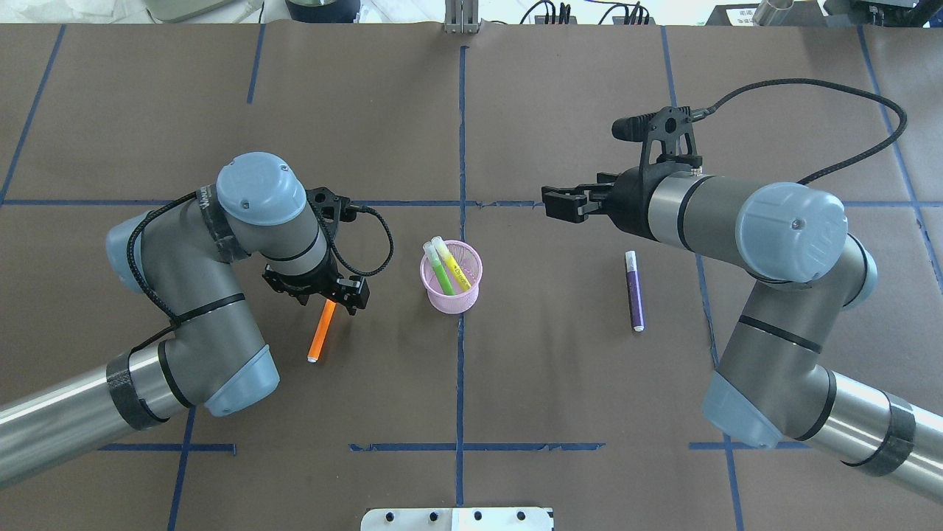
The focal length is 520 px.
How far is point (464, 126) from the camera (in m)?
0.95
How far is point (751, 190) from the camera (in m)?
0.43
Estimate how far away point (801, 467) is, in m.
0.75
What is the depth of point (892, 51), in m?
1.03
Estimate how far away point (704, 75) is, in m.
1.00
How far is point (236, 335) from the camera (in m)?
0.52
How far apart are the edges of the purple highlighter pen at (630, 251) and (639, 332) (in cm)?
13.5
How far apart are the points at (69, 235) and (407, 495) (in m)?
0.71
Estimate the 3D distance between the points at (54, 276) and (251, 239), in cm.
55.3
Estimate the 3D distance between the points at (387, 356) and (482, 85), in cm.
54.1
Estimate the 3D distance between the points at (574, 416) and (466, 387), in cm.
16.7
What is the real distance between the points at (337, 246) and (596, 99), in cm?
55.4
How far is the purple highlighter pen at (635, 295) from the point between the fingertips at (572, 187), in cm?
25.1
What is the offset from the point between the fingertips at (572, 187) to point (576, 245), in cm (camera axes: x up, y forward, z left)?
-7.0, 19.0, -4.3
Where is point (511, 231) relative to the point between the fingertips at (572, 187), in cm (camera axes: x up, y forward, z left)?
-4.5, 20.6, 6.6
